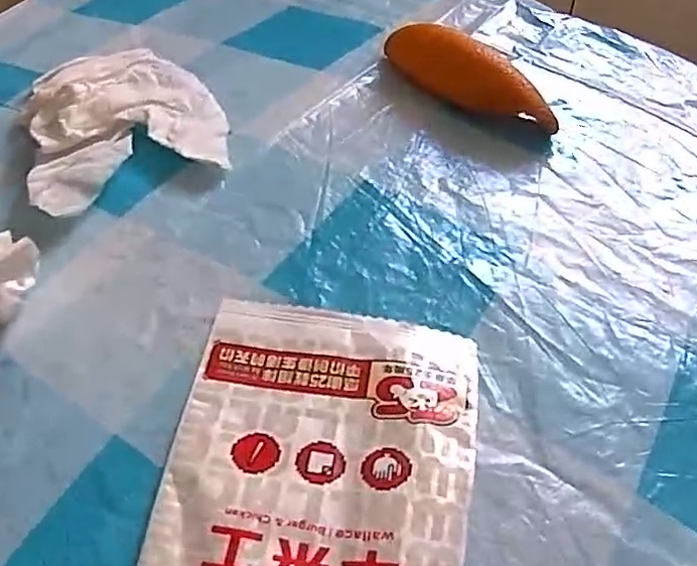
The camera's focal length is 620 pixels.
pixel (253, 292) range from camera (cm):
17
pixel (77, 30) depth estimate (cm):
29
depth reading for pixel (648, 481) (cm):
13
